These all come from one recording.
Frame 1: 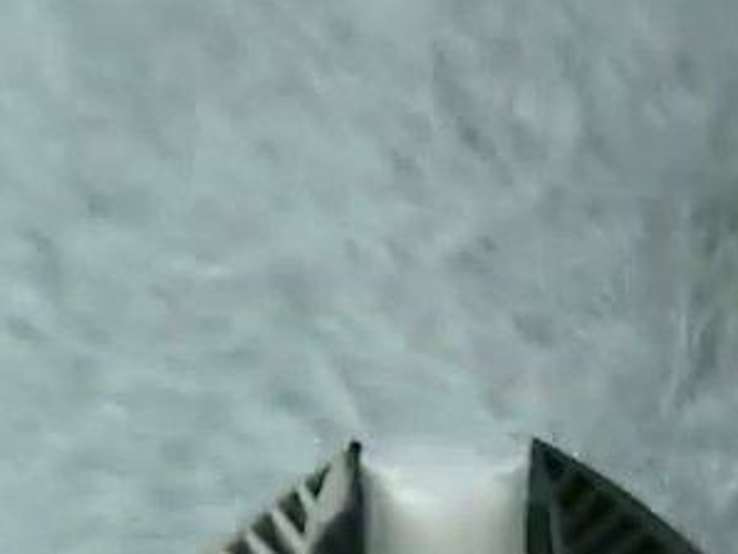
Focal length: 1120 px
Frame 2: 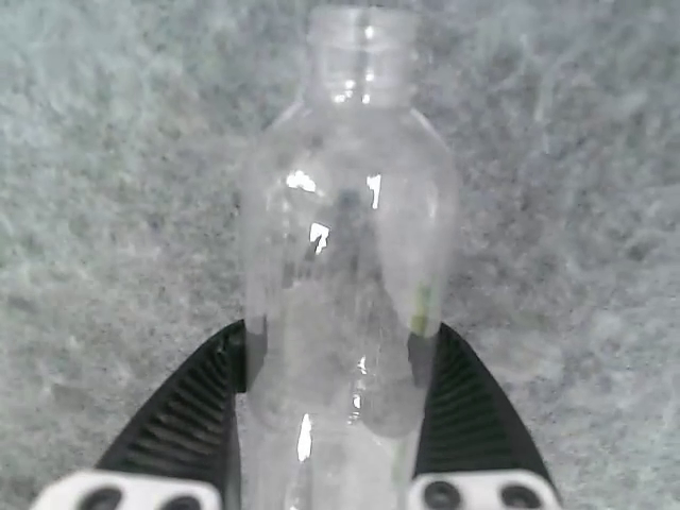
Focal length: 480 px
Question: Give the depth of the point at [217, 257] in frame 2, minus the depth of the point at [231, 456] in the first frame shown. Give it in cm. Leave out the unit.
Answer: -12.0

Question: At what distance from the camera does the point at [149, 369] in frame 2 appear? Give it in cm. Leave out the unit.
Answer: 13.9

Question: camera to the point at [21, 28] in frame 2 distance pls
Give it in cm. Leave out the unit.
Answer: 10.5

